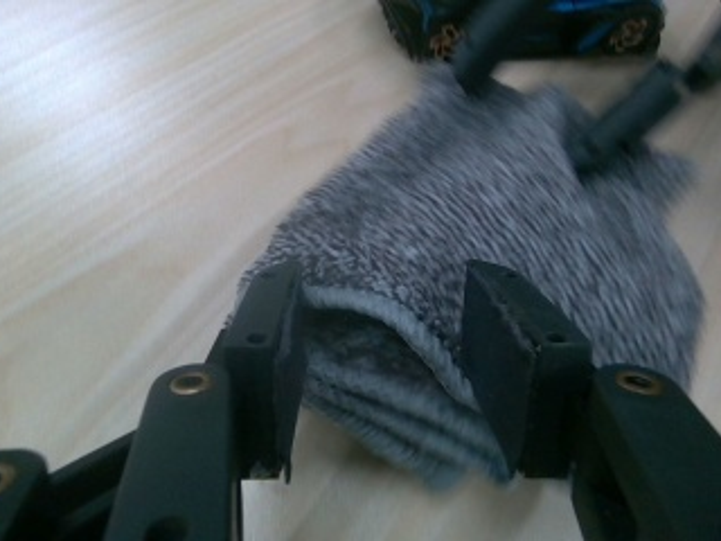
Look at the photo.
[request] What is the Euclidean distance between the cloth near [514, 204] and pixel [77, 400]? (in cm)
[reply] 12.8
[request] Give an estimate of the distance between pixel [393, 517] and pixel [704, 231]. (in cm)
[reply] 15.4
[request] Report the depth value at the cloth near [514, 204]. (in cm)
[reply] 13.2
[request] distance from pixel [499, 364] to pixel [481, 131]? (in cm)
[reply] 10.2
